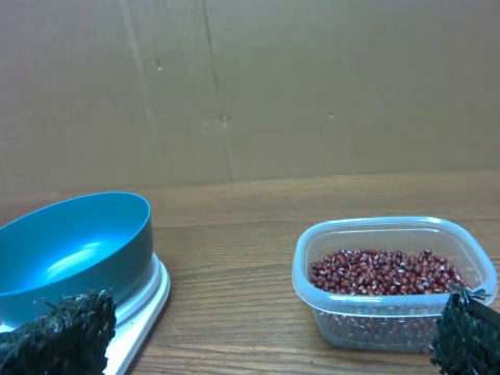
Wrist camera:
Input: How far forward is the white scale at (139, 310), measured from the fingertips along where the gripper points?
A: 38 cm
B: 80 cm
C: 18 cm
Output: C
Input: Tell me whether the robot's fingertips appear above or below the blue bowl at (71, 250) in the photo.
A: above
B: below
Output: B
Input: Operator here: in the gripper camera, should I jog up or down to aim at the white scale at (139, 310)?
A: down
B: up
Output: A
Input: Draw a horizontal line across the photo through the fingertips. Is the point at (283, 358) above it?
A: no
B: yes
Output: A
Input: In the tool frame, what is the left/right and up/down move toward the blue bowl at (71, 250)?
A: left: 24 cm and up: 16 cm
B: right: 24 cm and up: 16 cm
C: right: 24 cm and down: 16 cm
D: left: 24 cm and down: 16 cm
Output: D
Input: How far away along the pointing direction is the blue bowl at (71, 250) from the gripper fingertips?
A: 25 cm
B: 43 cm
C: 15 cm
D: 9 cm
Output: A
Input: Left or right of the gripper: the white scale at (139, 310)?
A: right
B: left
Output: B
